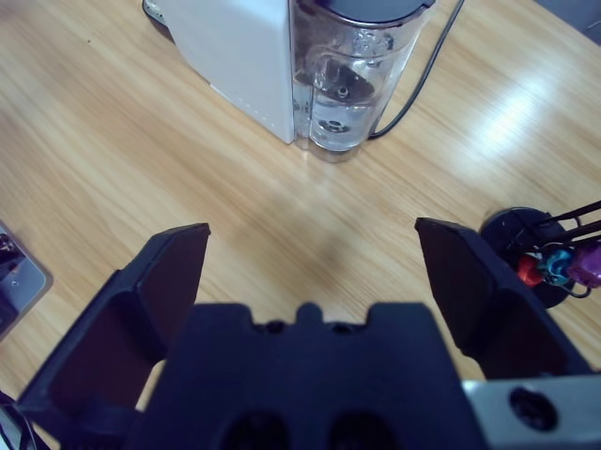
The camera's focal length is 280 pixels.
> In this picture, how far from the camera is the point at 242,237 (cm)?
29.5 cm
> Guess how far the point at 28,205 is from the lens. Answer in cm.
29.3 cm
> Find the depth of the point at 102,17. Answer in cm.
35.4 cm
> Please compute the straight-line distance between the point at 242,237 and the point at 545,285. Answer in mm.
316 mm
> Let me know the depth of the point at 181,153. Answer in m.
0.314 m
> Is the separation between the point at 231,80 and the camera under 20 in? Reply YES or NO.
YES
